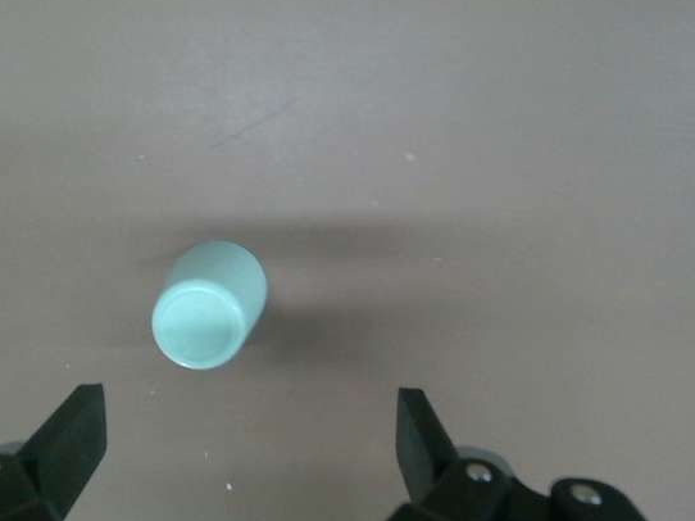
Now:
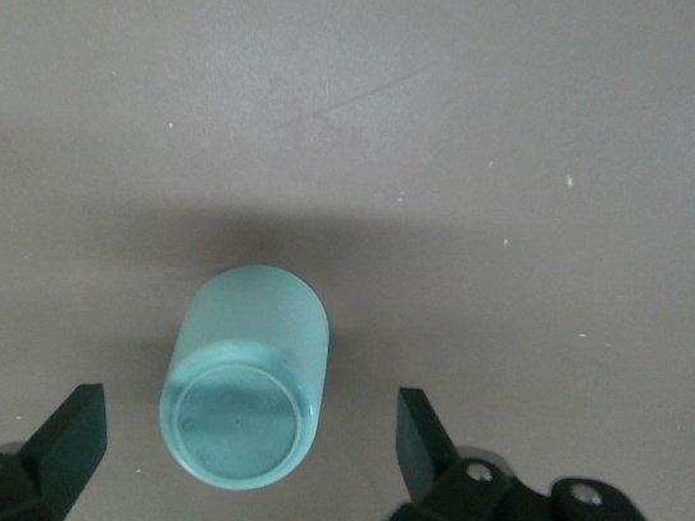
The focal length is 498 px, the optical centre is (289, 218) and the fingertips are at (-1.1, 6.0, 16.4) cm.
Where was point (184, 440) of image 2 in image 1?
[168, 342]
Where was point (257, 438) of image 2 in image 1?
[211, 334]
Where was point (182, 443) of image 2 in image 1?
[167, 343]
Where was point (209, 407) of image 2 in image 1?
[181, 321]
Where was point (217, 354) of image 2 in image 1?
[183, 289]
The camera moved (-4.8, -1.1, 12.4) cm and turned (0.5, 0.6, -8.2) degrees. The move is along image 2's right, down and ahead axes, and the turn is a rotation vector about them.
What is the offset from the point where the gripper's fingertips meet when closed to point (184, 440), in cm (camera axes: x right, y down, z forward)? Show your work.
Same point in image 1: (168, 342)
Lens distortion: small
With the camera's turn undone = (168, 342) rotated by (-0.5, -0.6, 8.2) degrees = (145, 328)
Disparity in y = 328 - 440 = -112 px
Pixels from centre = 328 - 218 = 110 px
Depth = (focal length * move down - pixels from centre * move ahead) / disparity = (498 * (-1.1) - 110 * 12.4) / (-112) = (-547.8 - 1364) / (-112) = -1911.8 / (-112) = 17.1 cm
Right of the camera = (x - centre x) * depth / focal length = (184 - 289) * 17.1 / 498 = -3.6 cm
Down from the camera = (y - centre y) * depth / focal length = (440 - 218) * 17.1 / 498 = 7.6 cm
Offset = (right, down, depth) - fingertips = (-3.6, 7.6, 17.1) - (-1.1, 6.0, 16.4) = (-2.5, 1.6, 0.7) cm
Between the fingers? maybe
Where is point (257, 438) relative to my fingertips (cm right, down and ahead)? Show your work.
Same point in image 1: (211, 334)
Lens distortion: small
With the camera's turn undone = (211, 334) rotated by (-0.5, -0.6, 8.2) degrees = (189, 326)
Disparity in y = 326 - 438 = -112 px
Pixels from centre = 326 - 218 = 108 px
Depth = (focal length * move down - pixels from centre * move ahead) / disparity = (498 * (-1.1) - 108 * 12.4) / (-112) = (-547.8 - 1339.2) / (-112) = -1887 / (-112) = 16.8 cm
Right of the camera = (x - centre x) * depth / focal length = (257 - 289) * 16.8 / 498 = -1.1 cm
Down from the camera = (y - centre y) * depth / focal length = (438 - 218) * 16.8 / 498 = 7.4 cm
Offset = (right, down, depth) - fingertips = (-1.1, 7.4, 16.8) - (-1.1, 6.0, 16.4) = (0.0, 1.4, 0.4) cm
Between the fingers? maybe
